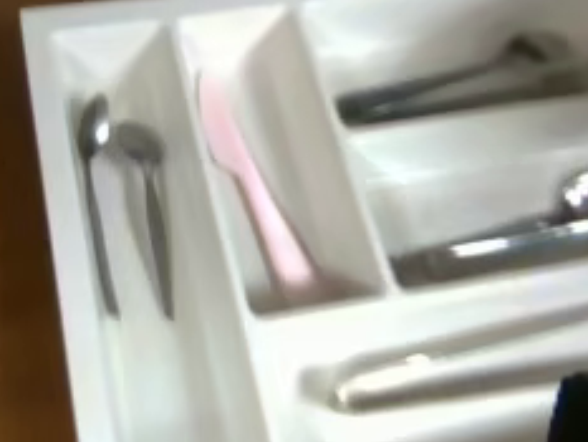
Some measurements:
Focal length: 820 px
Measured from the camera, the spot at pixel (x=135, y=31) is 498 millimetres away.
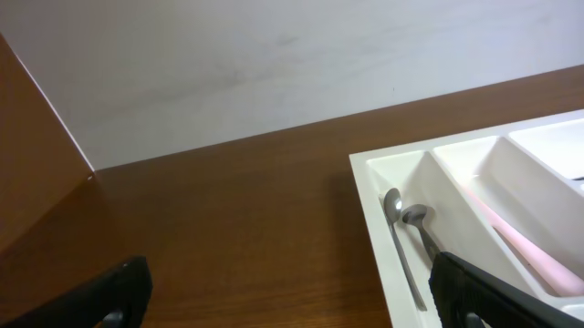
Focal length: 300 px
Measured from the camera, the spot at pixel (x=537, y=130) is 330 millimetres away.
